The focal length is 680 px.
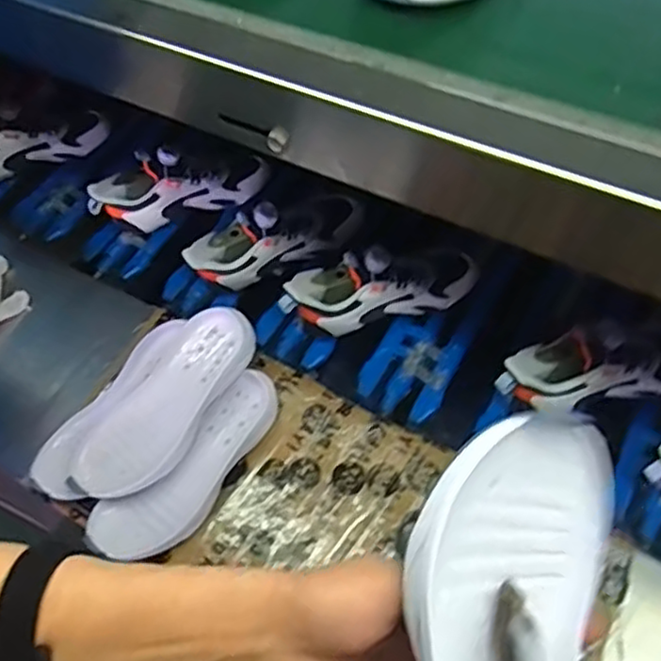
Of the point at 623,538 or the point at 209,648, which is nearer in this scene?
the point at 209,648

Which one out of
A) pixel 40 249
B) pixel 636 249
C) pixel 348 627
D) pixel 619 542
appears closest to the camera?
pixel 348 627

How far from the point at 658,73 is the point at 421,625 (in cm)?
34.8

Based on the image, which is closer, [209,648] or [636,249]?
[209,648]

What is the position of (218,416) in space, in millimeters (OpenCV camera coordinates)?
(-116, 88, 716)

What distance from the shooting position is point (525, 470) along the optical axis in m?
0.321

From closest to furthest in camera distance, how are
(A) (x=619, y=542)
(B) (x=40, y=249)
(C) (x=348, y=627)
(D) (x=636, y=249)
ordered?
(C) (x=348, y=627) → (A) (x=619, y=542) → (D) (x=636, y=249) → (B) (x=40, y=249)

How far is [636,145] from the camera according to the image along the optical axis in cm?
38.6

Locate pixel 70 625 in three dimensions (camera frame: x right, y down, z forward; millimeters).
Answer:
(-124, 140, 334)

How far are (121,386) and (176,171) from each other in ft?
0.933

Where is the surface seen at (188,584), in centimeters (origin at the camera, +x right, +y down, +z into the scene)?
(-7.0, 12.4, 34.6)

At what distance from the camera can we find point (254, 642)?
338 millimetres

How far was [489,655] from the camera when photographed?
32.1 cm

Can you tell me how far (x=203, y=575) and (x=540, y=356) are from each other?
442 millimetres

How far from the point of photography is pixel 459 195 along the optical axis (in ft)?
2.645

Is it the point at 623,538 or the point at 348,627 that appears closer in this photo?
the point at 348,627

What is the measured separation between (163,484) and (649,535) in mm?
472

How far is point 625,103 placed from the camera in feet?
1.325

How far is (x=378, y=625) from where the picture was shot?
32.6 cm

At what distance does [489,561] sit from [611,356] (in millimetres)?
414

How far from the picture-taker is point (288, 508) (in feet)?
2.230

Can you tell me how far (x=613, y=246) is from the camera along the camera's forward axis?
753 mm

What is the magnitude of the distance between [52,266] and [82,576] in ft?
2.296
